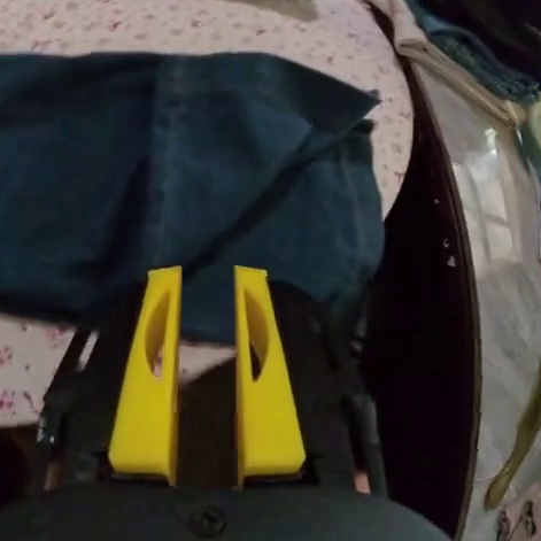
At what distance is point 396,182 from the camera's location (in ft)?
1.207

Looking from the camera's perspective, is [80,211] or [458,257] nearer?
[80,211]

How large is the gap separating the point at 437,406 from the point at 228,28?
546 millimetres

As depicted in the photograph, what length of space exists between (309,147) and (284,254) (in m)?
0.116

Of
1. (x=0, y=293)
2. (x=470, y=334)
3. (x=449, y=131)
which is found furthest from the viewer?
(x=449, y=131)

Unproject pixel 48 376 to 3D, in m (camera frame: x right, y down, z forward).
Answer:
(-0.151, 0.075, 0.180)

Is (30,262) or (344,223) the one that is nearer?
(30,262)

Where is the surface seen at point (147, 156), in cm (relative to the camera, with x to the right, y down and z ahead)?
(-9.9, -9.5, 24.3)

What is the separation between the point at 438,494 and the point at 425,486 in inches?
0.93

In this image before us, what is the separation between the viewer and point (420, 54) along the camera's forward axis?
467mm

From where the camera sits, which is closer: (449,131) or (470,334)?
(470,334)

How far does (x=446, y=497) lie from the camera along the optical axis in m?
0.281

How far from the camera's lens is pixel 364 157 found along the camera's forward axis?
1.136 ft

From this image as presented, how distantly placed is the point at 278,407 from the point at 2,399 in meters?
0.215

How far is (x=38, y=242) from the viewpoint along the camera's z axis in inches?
7.79

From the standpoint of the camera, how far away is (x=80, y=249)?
209mm

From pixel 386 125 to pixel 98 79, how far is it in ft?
1.163

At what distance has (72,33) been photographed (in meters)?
0.281

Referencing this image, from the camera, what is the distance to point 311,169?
1.028 ft

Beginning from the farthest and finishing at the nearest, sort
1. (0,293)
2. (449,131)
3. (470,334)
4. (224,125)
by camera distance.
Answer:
1. (449,131)
2. (470,334)
3. (224,125)
4. (0,293)

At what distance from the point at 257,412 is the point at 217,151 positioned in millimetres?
226

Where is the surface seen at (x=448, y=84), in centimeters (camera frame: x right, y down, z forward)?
(33.8, -32.9, 49.4)

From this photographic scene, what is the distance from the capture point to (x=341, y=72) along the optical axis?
0.414m
